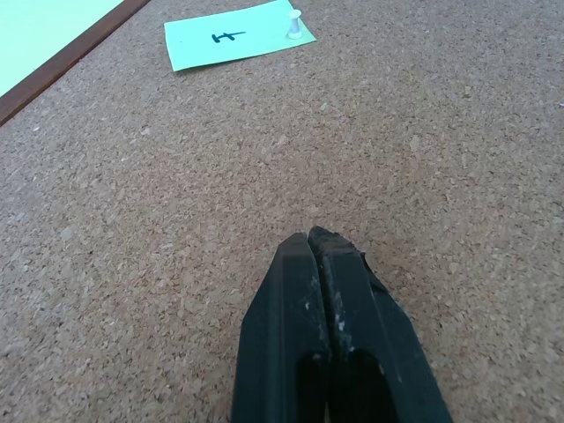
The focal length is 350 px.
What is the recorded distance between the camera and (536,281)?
3.70 inches

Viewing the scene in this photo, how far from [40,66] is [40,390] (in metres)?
0.18

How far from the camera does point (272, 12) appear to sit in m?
0.20

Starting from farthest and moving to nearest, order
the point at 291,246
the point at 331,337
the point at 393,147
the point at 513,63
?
1. the point at 513,63
2. the point at 393,147
3. the point at 291,246
4. the point at 331,337

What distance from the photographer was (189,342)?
96 mm

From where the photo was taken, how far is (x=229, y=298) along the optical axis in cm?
10.1

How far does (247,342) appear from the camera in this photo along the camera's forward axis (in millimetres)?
66

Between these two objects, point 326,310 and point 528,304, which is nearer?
point 326,310

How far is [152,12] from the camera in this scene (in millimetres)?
225

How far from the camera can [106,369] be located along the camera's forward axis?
94 mm

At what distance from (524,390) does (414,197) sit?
59 mm

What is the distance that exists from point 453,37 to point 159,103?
145 mm

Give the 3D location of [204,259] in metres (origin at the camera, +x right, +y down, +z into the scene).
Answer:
(-0.025, 0.015, 0.110)

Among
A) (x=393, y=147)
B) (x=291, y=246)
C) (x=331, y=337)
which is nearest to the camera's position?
(x=331, y=337)

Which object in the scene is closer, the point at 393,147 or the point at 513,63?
the point at 393,147

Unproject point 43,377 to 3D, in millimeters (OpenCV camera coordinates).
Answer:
(-66, 45, 94)

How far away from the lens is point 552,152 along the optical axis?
11.9 cm

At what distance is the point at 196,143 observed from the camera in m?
0.14

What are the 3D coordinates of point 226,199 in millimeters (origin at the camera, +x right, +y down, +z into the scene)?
(-20, -5, 124)

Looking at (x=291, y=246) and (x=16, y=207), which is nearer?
(x=291, y=246)

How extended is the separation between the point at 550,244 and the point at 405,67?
9.7cm

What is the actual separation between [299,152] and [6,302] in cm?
11.1

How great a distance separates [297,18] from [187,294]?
0.16 m
